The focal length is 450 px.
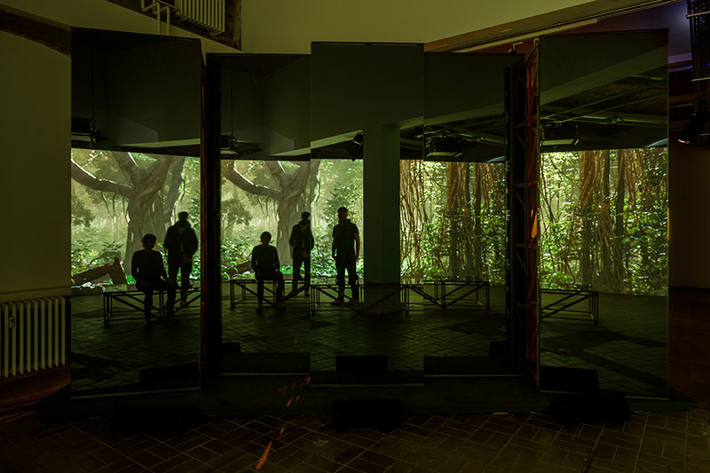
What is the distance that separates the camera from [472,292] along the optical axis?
4.81 m

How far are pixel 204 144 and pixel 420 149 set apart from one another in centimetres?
217

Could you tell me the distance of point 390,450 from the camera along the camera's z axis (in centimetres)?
332

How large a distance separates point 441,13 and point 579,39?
5.48 ft

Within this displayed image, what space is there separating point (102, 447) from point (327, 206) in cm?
266

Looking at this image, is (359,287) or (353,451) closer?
(353,451)

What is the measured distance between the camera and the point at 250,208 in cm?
452

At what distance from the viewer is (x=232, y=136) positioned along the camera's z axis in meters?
4.48

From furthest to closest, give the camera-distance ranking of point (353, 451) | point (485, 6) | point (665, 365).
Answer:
point (485, 6), point (665, 365), point (353, 451)

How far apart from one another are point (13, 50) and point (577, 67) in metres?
5.68

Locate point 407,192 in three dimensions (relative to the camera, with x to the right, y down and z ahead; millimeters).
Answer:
(535, -450, 4535)

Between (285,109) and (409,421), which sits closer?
(409,421)

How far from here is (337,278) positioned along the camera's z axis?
439cm

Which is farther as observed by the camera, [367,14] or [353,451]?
[367,14]

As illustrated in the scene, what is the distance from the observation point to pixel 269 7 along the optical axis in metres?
5.55

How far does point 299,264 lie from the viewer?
455cm

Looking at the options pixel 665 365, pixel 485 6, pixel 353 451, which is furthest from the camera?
pixel 485 6

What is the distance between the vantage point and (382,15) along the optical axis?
17.2 ft

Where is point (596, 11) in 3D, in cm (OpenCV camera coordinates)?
(248, -230, 458)

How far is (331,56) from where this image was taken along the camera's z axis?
4254mm

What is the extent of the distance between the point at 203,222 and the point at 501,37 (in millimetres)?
3900

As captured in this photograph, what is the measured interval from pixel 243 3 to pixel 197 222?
3.09 metres

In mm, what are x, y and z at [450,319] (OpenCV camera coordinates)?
(1019, 882, 4777)
